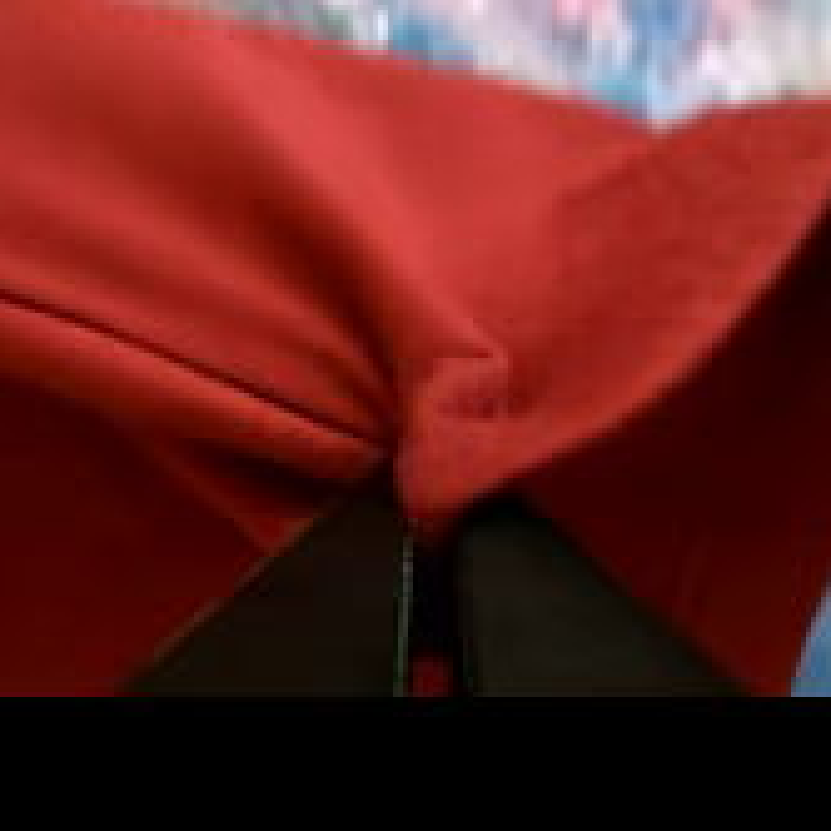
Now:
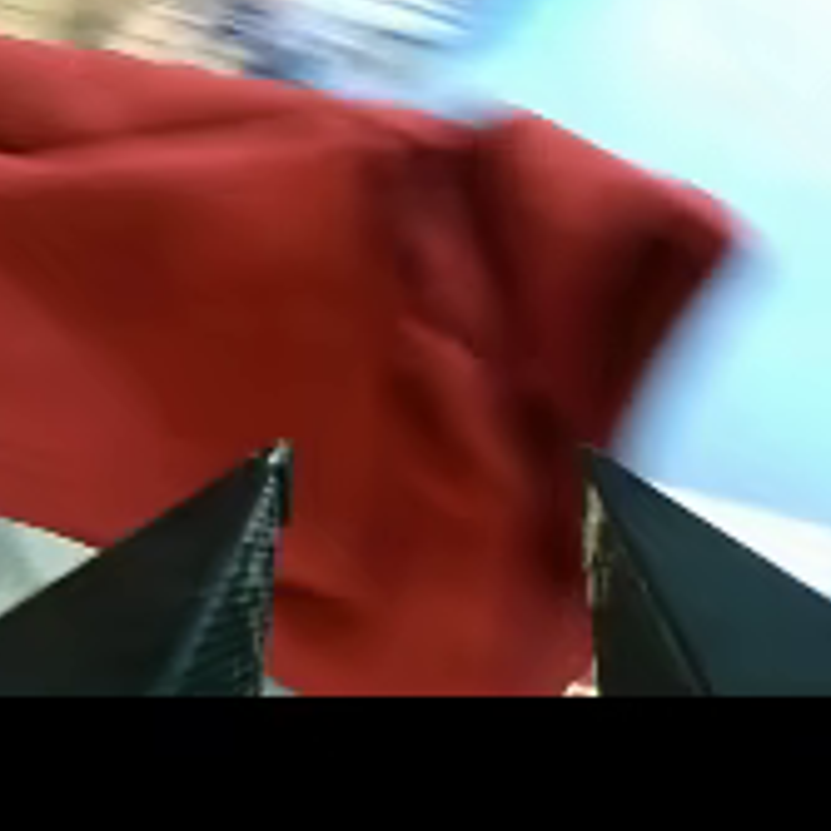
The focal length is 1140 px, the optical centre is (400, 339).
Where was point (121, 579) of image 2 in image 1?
on the gripper
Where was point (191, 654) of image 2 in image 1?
on the gripper
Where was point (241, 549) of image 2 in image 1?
on the gripper
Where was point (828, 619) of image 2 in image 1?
on the gripper
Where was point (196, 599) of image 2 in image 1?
on the gripper
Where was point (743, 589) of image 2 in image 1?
on the gripper
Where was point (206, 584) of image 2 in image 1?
on the gripper
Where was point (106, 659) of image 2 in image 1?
on the gripper
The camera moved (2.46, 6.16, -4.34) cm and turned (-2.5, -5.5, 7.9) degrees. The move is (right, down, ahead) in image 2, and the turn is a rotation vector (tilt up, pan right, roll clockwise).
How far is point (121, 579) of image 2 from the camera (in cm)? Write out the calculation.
In image 1: it moves with the camera, so can't triangulate
Depth: about 12.1 cm
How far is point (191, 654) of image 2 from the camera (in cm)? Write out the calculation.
In image 1: it moves with the camera, so can't triangulate
Depth: about 12.0 cm
